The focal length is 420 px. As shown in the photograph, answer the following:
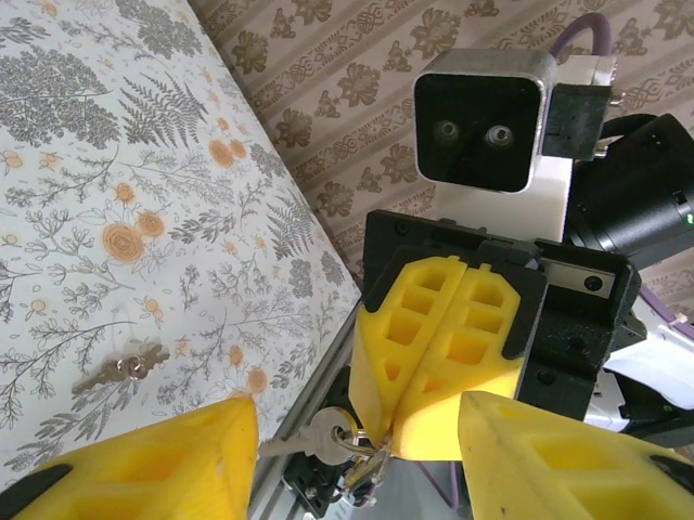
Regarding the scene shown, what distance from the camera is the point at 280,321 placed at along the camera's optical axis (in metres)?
0.54

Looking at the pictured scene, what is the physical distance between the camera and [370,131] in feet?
2.25

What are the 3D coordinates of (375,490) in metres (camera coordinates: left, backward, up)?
(-0.033, -0.547, -0.300)

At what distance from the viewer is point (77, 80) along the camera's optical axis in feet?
1.39

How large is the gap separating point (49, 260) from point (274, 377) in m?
0.26

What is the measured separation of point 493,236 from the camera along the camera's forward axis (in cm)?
16.6

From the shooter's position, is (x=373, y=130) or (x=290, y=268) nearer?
(x=290, y=268)

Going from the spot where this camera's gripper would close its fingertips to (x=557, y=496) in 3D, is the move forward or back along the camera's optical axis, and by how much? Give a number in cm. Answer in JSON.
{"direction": "back", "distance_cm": 3.9}

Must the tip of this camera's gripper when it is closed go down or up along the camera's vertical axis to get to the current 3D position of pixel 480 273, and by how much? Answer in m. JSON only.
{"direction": "up", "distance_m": 0.030}

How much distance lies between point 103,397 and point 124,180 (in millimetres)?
214

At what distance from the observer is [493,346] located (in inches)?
4.63

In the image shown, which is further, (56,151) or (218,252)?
(218,252)

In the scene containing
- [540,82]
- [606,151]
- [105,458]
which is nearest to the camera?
[105,458]

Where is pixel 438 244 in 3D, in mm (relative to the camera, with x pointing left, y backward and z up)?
(-35, -168, 7)

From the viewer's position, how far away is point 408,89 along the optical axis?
0.64m

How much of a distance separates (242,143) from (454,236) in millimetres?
520

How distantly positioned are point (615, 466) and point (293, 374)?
0.49 m

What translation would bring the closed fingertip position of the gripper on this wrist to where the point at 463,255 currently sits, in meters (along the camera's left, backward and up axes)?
(-0.041, -0.065, 0.036)

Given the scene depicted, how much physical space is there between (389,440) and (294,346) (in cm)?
45.0

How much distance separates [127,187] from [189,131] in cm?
14.2

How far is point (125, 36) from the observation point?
1.641 ft

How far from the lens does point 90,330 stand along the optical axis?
343 mm

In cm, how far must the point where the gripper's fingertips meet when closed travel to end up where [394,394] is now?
1.9

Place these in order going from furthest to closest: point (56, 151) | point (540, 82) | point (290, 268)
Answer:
point (290, 268)
point (56, 151)
point (540, 82)

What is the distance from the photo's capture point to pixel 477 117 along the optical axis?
5.53 inches

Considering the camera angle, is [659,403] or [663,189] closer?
[663,189]

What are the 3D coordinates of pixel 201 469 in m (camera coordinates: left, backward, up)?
(0.023, -0.064, -0.032)
